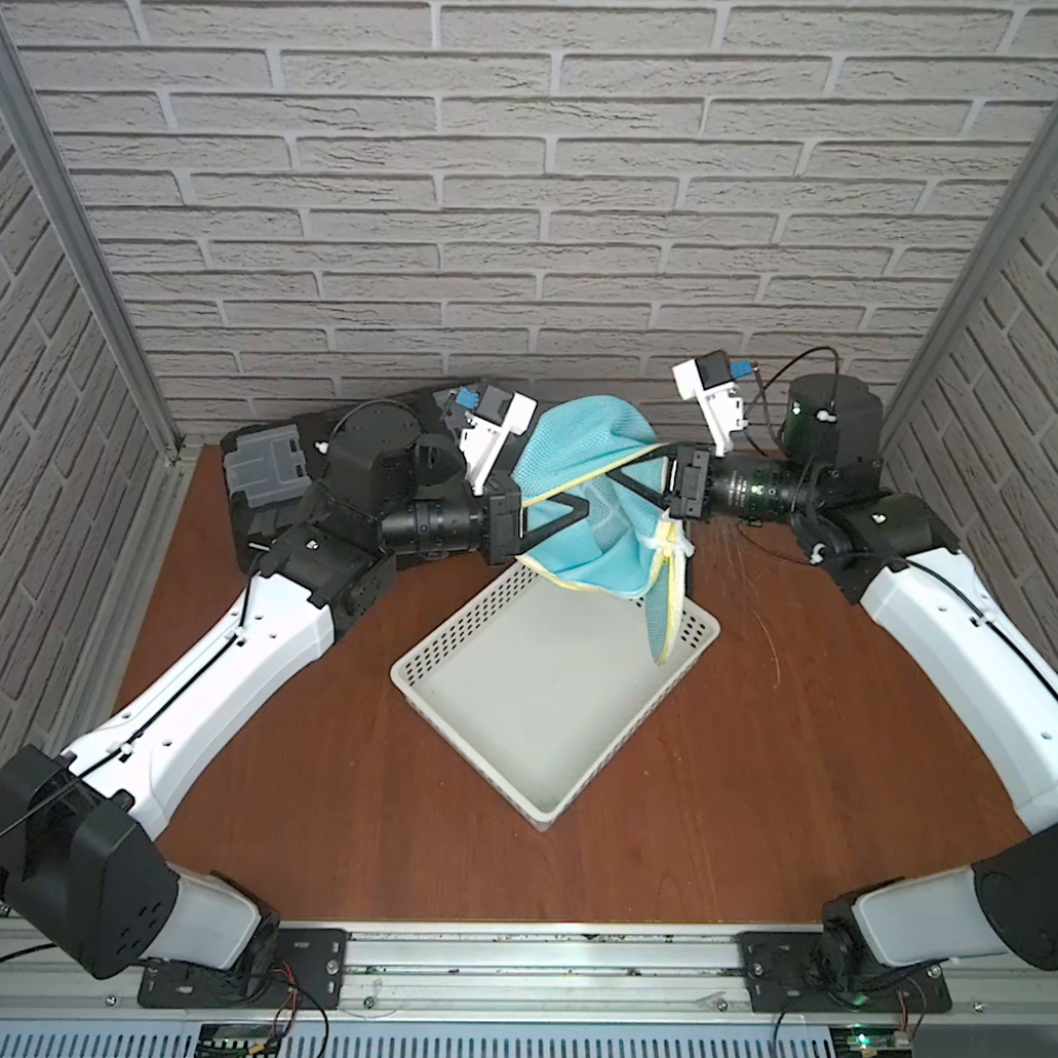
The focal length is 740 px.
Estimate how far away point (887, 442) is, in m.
1.231
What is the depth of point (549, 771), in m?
0.899
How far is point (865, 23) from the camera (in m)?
0.793
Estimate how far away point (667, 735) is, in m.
0.918
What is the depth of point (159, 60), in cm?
82.3
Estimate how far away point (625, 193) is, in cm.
94.1
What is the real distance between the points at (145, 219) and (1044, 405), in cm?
115.0
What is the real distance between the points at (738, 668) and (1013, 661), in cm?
51.8
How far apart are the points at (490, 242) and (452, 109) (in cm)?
17.7
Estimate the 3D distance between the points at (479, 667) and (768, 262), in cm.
67.4
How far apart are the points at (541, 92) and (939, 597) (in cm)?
68.3
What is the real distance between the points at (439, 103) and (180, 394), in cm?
62.2
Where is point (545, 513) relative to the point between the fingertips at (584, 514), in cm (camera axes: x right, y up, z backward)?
-3.5, 0.1, 0.4
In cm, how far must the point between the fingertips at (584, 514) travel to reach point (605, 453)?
5.8
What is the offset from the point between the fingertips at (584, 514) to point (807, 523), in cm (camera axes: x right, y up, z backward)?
15.8, -0.7, 9.4
